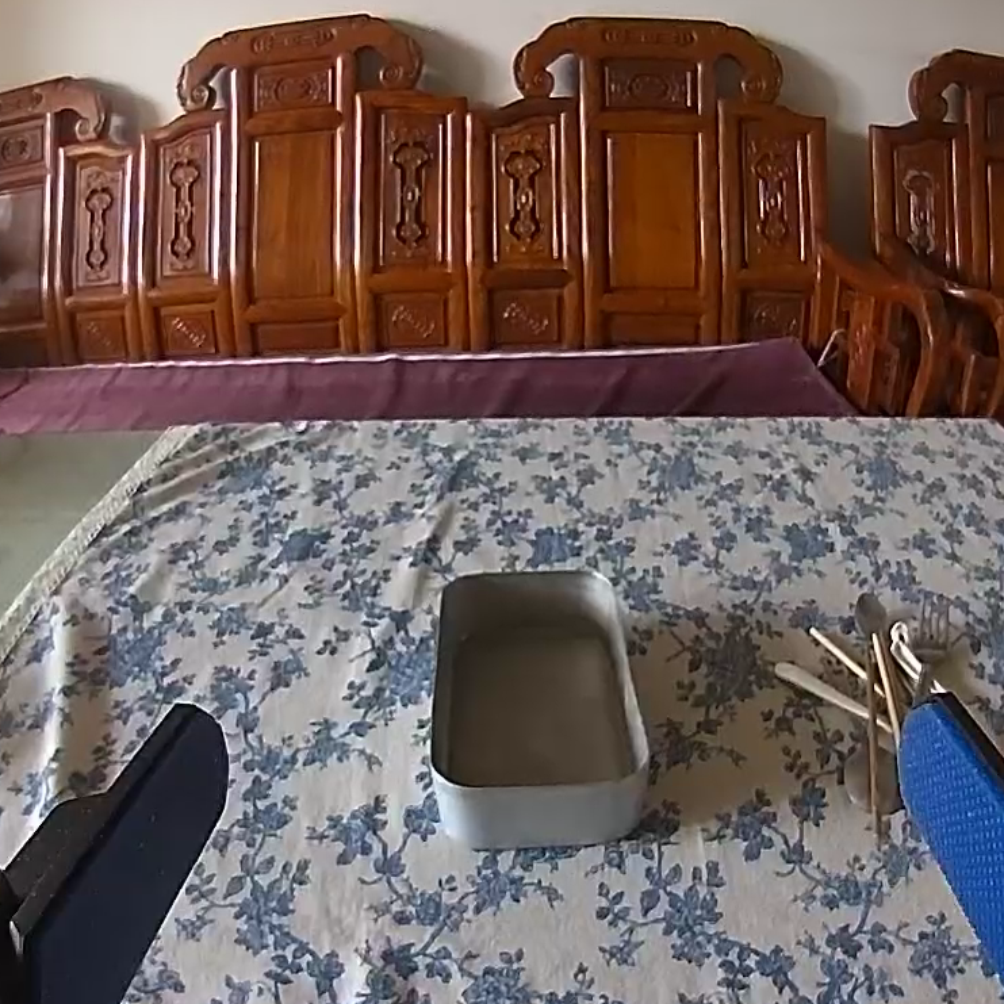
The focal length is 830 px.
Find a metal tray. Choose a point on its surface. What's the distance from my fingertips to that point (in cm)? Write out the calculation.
Where the fingertips would meet: at (561, 689), depth ~ 13.1 cm
Metal tray: at (537, 739), depth ~ 52.0 cm
Ahead = object depth - fingertip depth = 52.0 - 13.1 = 38.9 cm
Right of the fingertips ~ -1.6 cm
Down from the fingertips ~ 13.7 cm
Distance = sqrt(ahead**2 + right**2 + down**2) = sqrt(38.9**2 + (-1.6)**2 + 13.7**2) = 41.3 cm
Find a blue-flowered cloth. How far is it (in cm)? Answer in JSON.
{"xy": [725, 996], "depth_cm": 34.7}
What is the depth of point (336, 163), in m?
1.511
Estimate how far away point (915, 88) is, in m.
1.465
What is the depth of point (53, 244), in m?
1.538
